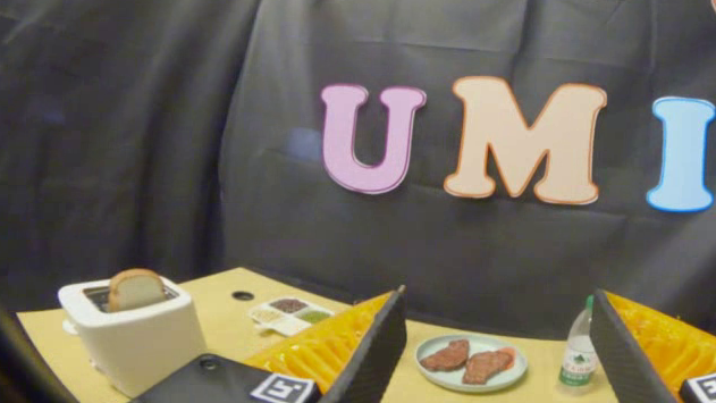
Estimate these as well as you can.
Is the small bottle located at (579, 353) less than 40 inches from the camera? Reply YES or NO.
YES

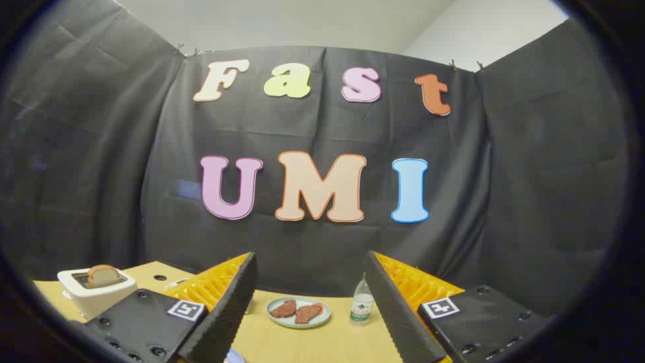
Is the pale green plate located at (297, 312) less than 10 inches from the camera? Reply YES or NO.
NO

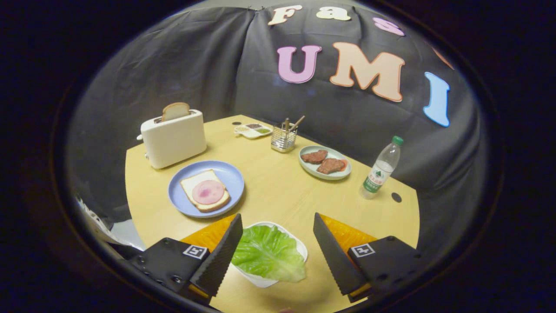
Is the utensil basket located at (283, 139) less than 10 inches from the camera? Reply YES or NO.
NO

